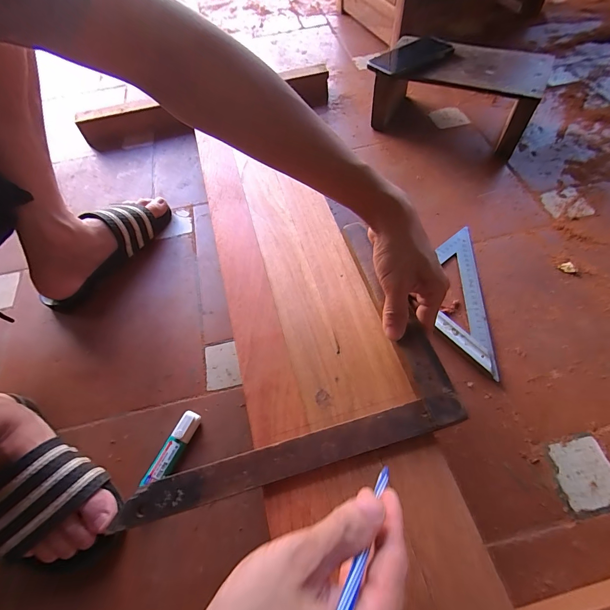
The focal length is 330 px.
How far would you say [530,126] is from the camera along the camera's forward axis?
690mm

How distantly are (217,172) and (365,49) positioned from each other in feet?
2.358

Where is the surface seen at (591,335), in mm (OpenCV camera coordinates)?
(391, 42, 450)

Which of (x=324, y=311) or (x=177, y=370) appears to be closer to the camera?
(x=324, y=311)

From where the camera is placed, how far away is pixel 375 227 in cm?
32.0

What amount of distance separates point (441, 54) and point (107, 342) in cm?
77.9

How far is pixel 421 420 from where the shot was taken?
0.992 feet

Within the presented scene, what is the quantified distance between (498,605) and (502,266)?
428mm

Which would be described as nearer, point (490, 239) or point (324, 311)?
point (324, 311)

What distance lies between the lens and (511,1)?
0.955 meters

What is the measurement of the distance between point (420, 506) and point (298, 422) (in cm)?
12.5

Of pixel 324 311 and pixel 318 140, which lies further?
pixel 324 311

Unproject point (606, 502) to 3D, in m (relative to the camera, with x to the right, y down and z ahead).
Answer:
(0.327, 0.214, 0.358)

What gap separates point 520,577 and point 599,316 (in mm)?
351

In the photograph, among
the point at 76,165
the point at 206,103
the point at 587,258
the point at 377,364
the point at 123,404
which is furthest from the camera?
the point at 76,165

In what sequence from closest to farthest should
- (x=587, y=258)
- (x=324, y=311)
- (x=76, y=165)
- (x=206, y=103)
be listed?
(x=206, y=103) < (x=324, y=311) < (x=587, y=258) < (x=76, y=165)

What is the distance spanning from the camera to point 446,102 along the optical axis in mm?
767

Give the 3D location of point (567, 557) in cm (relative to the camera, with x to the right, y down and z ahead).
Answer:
(26.6, 25.6, 33.5)

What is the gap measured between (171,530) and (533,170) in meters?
0.816

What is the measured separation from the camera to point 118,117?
28.58 inches

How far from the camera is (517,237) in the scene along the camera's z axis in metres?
0.548

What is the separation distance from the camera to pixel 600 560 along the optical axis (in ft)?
1.092

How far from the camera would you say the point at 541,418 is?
0.405 m
